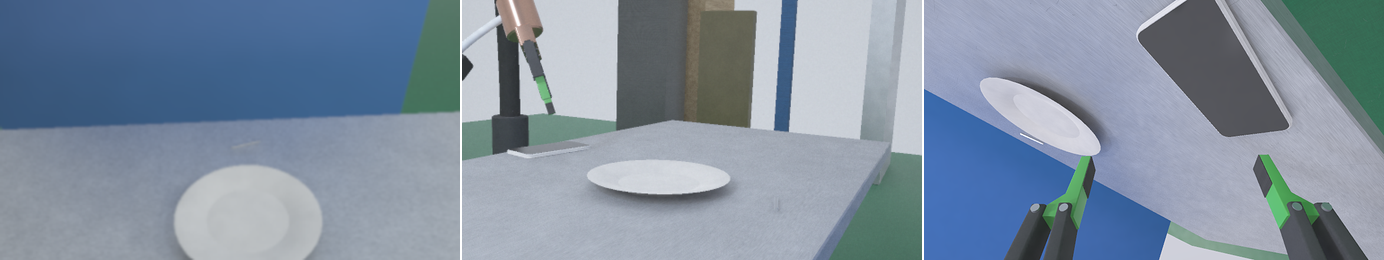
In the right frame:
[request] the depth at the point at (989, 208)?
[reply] About 724mm.
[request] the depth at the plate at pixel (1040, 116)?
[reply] About 399mm.
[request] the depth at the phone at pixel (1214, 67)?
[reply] About 177mm.
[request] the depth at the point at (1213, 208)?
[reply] About 505mm.
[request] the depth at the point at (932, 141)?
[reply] About 688mm.
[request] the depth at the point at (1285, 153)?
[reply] About 250mm.
